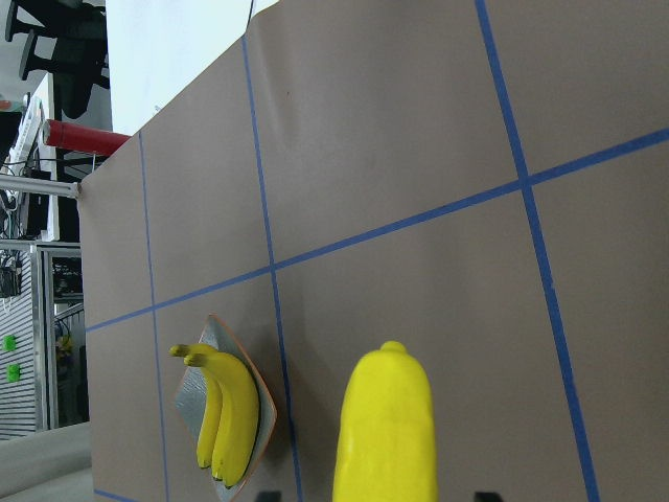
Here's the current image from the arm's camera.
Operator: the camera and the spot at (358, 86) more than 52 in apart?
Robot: no
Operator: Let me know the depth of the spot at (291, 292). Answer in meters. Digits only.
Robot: 0.713
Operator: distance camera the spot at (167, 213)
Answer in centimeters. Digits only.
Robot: 98.6
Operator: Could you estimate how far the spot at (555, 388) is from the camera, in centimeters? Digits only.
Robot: 44.9
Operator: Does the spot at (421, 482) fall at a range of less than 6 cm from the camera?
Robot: no
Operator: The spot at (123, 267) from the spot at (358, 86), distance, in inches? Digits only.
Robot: 30.1
